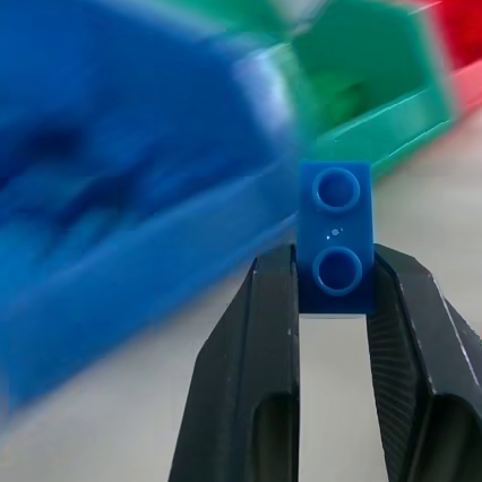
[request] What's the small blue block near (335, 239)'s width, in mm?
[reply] approximately 15 millimeters
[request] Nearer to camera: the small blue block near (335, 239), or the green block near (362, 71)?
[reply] the small blue block
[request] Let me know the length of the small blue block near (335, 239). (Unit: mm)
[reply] approximately 32 millimeters
